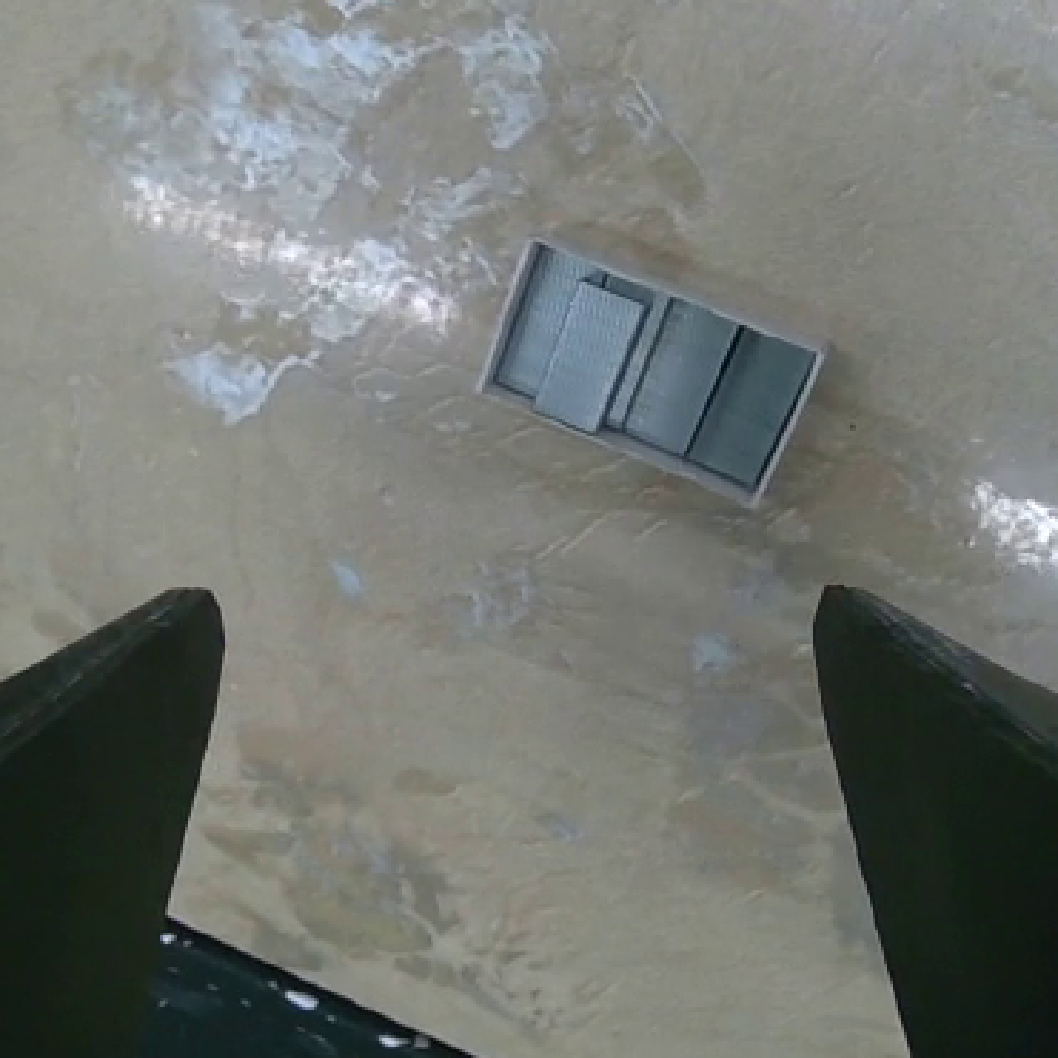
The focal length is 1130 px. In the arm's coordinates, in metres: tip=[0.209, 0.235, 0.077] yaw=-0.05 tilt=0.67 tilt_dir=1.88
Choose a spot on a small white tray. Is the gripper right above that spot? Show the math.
Small white tray: pixel (651, 375)
Spot straight below the gripper: (616, 484)
Offset right in the picture: about 0.008 m
Offset up in the picture: about 0.023 m
Picture right, in the arm's axes = (cos(yaw), sin(yaw)) = (cos(-0.05), sin(-0.05)) = (0.999, -0.050)
Picture up, in the arm's axes = (-sin(yaw), cos(yaw)) = (0.050, 0.999)
Move = offset right * picture right + offset up * picture up = 0.008 * (0.999, -0.050) + 0.023 * (0.050, 0.999) = (0.009, 0.023) m
Target = tip + move = (0.209, 0.235) + (0.009, 0.023) = (0.218, 0.258) m
Distance to move = sqrt(0.009^2 + 0.023^2) = 0.025 m
Lined up (within 0.02 m)? 0.025 >= 0.02, so no
